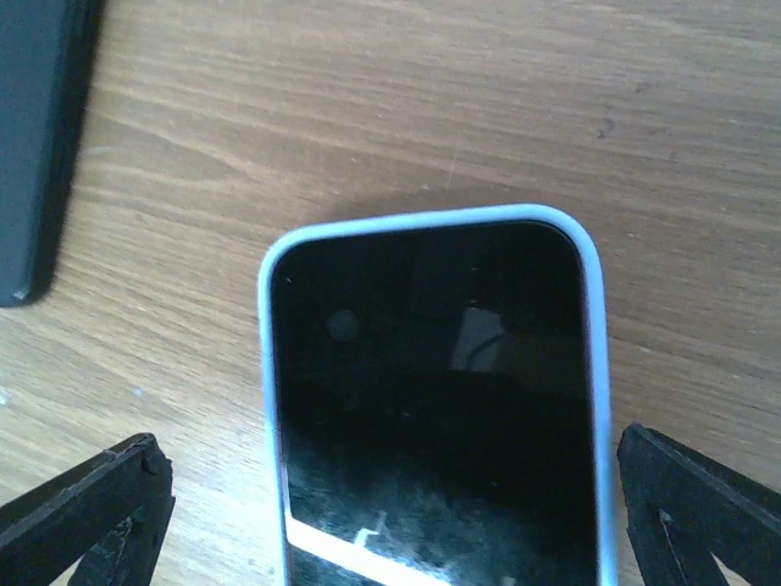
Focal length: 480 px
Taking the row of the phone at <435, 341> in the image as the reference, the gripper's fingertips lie below it.
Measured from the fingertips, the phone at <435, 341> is 1 inch away.
